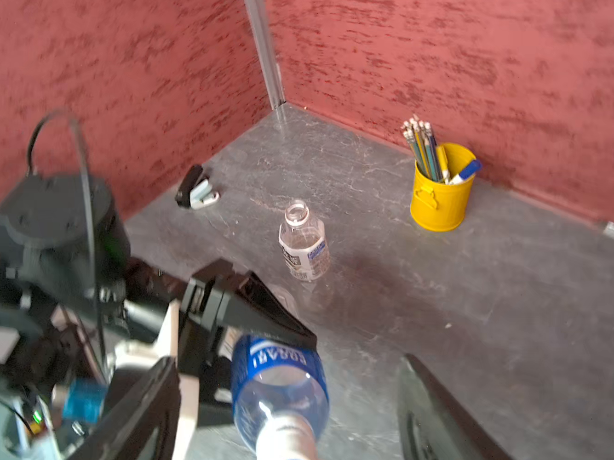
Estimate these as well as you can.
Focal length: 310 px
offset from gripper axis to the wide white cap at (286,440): 0.1 centimeters to the right, 8.3 centimeters down.
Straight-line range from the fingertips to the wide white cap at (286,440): 8.7 centimeters.
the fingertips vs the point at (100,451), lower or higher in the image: Higher.
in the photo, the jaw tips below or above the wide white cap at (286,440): Above.
